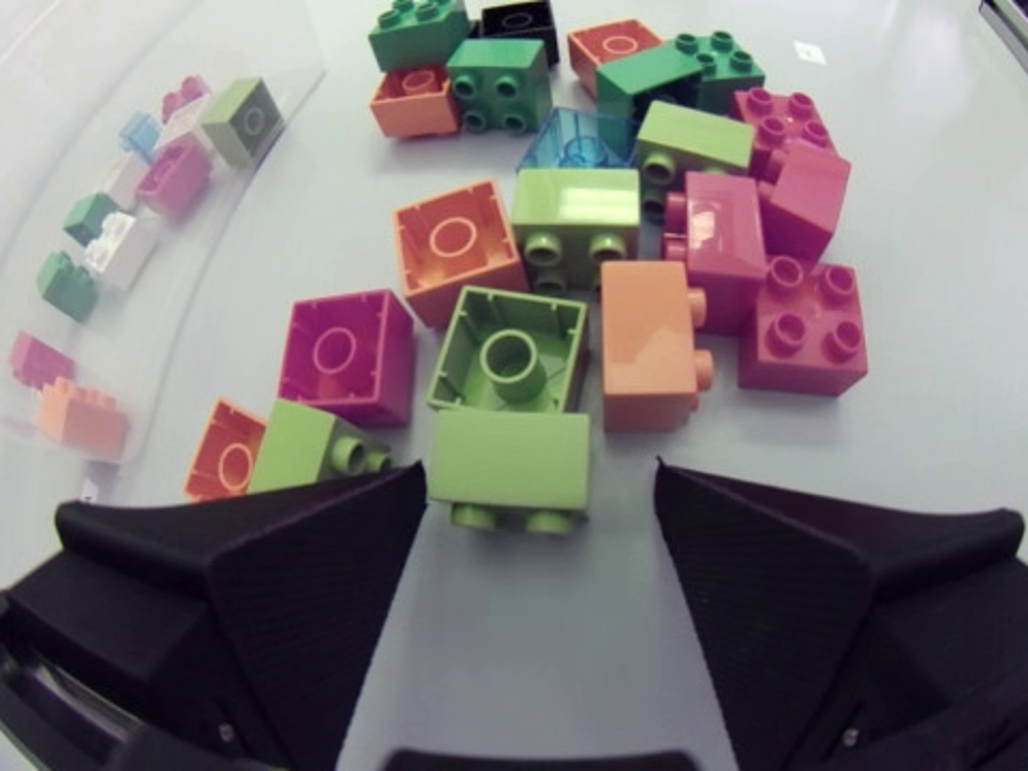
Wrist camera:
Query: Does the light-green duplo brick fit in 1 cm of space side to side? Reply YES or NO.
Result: NO
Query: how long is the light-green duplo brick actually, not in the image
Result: Approximately 3.1 cm
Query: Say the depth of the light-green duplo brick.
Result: Approximately 9.3 cm
